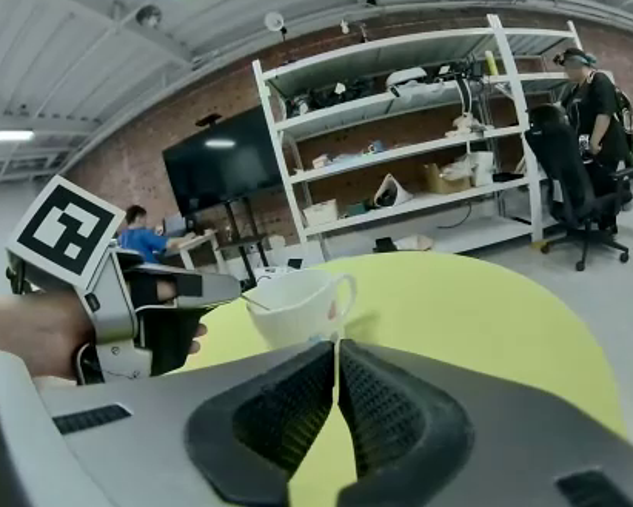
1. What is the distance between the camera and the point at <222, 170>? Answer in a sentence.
I'd say 2.07 metres.
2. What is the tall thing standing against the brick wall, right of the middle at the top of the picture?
White metal shelving unit
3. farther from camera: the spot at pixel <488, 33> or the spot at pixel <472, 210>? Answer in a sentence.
The spot at pixel <472, 210> is deeper.
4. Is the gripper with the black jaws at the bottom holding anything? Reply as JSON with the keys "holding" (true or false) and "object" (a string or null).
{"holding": false, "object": null}
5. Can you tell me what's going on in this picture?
A gripper with closed black jaws points toward a white cup on a round yellow table, with a hand wearing a device with a black-and-white marker on the left, and shelves and people in a workshop-like room behind.
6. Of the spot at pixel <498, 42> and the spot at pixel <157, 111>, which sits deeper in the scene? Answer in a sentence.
I'd go with the spot at pixel <157, 111>.
